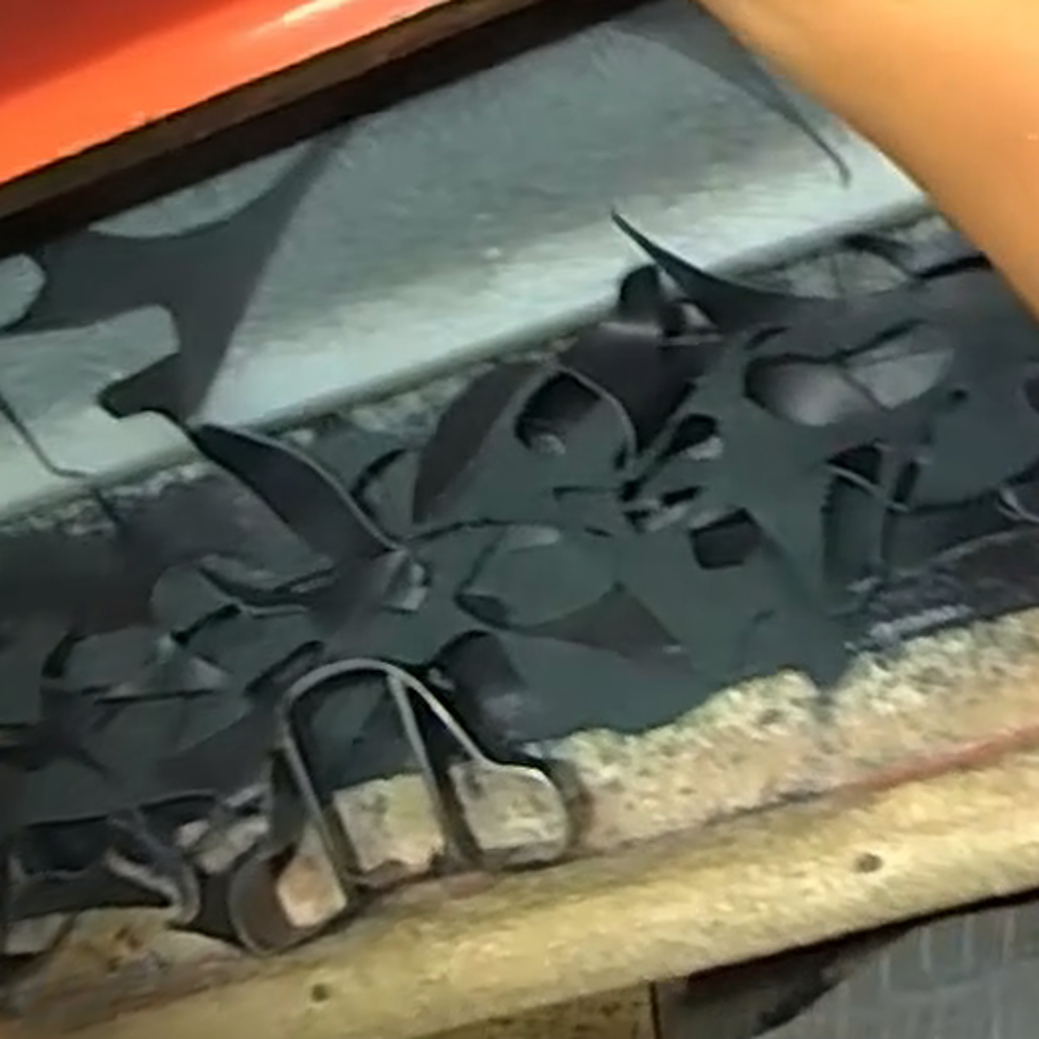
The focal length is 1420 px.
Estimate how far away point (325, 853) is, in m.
0.50
